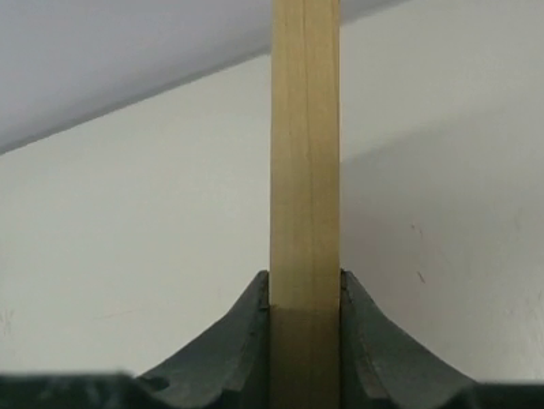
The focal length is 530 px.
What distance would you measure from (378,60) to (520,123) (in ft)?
0.56

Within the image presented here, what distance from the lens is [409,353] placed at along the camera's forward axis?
8.3 centimetres

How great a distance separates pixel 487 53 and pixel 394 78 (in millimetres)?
99

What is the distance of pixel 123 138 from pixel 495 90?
1.531ft

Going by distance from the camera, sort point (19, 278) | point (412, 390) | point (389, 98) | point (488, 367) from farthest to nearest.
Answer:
point (19, 278), point (389, 98), point (488, 367), point (412, 390)

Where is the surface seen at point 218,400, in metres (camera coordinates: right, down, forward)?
(-0.006, 0.023, 0.061)

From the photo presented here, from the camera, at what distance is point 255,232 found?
0.59 m

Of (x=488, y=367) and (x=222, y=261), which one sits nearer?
(x=488, y=367)

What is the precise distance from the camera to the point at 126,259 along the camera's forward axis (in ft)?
2.16

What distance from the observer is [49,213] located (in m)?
0.73

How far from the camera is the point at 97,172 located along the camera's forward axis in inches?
28.10

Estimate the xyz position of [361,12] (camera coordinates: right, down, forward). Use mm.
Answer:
(104, -218, 597)

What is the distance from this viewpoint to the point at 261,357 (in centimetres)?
8.3

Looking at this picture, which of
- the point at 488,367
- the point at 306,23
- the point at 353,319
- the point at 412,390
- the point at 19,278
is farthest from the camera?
the point at 19,278

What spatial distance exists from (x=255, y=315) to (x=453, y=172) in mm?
456

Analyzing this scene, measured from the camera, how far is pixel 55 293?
0.69m

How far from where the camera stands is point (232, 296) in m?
0.58

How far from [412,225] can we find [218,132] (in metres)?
0.27

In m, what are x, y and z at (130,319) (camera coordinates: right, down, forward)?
(-0.169, 0.141, 0.635)

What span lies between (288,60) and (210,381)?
79mm

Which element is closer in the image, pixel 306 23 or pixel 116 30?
pixel 306 23

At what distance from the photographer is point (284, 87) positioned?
0.12 metres

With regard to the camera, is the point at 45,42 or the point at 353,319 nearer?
the point at 353,319
